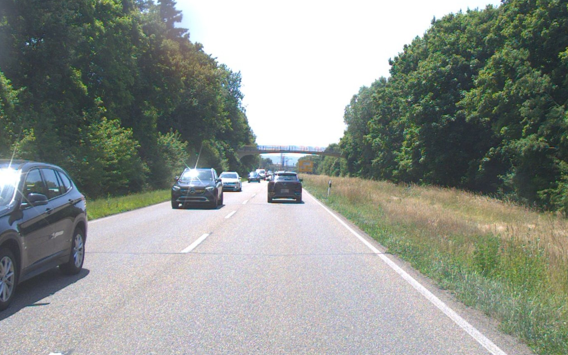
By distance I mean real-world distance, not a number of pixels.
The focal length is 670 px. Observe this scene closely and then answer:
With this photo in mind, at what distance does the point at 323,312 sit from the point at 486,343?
74.3 inches

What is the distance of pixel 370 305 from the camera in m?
7.70

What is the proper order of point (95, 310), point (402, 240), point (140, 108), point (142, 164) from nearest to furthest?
1. point (95, 310)
2. point (402, 240)
3. point (142, 164)
4. point (140, 108)

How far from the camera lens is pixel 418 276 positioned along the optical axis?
10048 mm

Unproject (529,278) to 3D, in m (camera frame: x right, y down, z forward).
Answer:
(3.37, 1.32, 9.17)

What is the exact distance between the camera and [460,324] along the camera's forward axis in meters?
6.83

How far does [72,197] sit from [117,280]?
50.0 inches

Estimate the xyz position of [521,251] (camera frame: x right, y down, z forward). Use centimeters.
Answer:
(337, 100, 947)

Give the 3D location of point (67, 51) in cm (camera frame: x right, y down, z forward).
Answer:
(-1290, -718, 4042)

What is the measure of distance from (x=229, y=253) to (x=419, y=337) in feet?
22.9

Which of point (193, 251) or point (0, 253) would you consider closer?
point (0, 253)

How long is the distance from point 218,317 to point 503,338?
2.90 m

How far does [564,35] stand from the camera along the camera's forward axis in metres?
37.7

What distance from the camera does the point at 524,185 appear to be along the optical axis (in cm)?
4115

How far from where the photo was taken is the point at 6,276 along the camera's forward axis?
7.78 m

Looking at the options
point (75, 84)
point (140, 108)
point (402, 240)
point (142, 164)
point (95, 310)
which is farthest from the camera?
point (140, 108)

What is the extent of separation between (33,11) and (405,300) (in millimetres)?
29320

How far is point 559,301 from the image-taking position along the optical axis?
8.66 metres

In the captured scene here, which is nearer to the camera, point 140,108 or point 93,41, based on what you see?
point 93,41

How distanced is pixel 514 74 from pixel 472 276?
38.3m

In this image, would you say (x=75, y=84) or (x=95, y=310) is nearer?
(x=95, y=310)

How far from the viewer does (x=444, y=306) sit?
25.5 feet

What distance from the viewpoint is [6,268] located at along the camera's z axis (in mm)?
7785
